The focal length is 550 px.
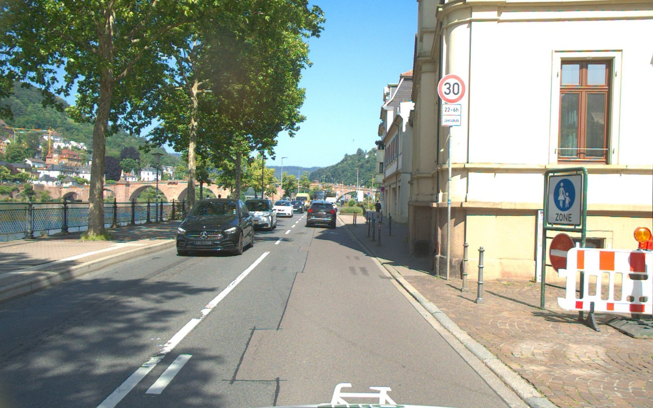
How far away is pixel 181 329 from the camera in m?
6.59

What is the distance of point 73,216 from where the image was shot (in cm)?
2112

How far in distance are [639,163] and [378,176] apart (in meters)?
58.3

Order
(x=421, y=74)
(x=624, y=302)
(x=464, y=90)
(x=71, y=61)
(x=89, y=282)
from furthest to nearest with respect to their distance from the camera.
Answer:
(x=421, y=74), (x=71, y=61), (x=464, y=90), (x=89, y=282), (x=624, y=302)

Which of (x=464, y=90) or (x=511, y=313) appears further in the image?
(x=464, y=90)

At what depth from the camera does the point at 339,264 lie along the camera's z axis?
14451mm

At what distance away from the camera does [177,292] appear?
9339 millimetres

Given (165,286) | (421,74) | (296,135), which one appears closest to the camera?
(165,286)

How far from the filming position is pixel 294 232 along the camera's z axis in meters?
27.0

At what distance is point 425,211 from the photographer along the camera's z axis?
1638cm

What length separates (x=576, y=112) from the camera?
11801mm

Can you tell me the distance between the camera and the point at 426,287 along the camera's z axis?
10.7 metres

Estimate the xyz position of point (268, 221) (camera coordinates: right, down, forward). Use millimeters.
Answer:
(-3172, 987, 27446)

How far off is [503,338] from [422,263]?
7.96 m

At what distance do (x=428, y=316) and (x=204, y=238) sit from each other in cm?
870

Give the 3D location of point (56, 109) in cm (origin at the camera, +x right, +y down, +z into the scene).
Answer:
(-971, -306, 1936)

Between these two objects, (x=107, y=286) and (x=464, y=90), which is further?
(x=464, y=90)

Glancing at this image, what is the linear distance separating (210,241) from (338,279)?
508 centimetres

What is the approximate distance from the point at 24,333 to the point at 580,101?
35.8 feet

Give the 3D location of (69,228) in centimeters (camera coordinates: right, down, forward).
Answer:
(-983, 100, 2056)

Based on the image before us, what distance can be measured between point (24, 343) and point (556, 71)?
35.0 feet

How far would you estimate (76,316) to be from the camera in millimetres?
7472

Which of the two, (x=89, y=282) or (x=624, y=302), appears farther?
(x=89, y=282)
